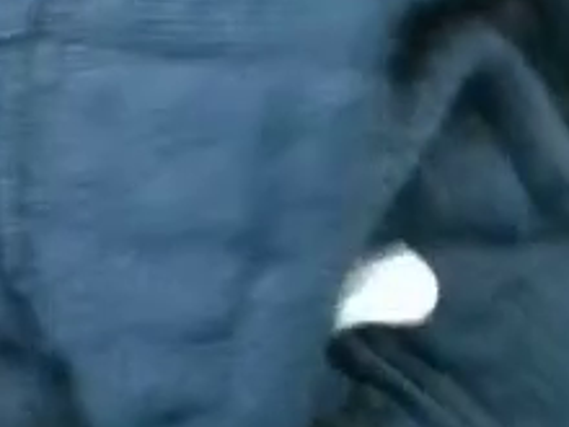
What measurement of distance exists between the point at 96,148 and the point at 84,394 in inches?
1.05

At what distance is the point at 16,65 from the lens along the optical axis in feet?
0.30

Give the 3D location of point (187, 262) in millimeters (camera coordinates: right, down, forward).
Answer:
(-10, 5, 87)

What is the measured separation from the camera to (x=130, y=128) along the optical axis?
0.09 metres

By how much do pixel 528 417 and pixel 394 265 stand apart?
0.93 inches

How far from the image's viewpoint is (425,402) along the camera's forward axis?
0.10 meters

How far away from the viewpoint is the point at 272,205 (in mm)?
87

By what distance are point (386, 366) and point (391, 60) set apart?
0.110 ft

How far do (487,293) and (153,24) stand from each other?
0.162 feet

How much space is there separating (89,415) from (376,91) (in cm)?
4.4

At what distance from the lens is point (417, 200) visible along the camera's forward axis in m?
0.10

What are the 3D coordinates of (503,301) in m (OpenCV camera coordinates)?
(0.024, 0.010, 0.104)

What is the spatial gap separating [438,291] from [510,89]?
24mm

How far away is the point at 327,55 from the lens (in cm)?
8.8

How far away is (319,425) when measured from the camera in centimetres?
8.8

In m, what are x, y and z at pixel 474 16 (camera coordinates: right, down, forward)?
(0.020, -0.022, 0.101)

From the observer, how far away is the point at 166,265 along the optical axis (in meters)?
0.09

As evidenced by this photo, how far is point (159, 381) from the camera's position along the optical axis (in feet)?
0.28
